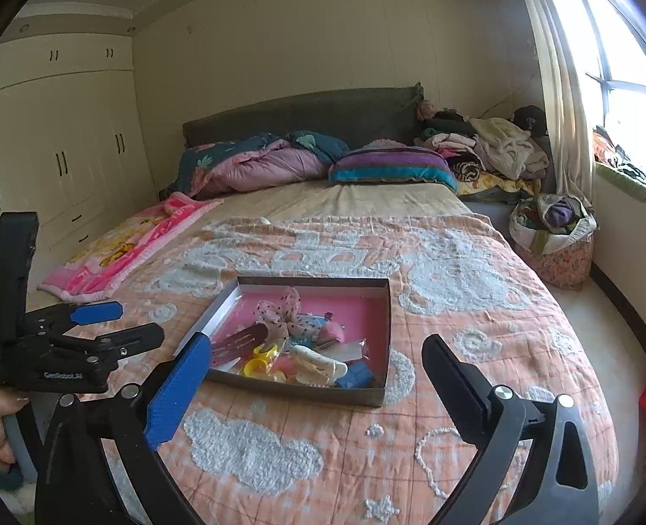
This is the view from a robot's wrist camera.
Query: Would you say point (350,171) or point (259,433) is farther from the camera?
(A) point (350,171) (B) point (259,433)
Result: (A) point (350,171)
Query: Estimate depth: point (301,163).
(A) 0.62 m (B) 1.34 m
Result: (B) 1.34 m
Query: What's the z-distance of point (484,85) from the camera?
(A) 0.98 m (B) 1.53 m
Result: (B) 1.53 m
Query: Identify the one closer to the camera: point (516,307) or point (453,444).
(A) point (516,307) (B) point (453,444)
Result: (B) point (453,444)
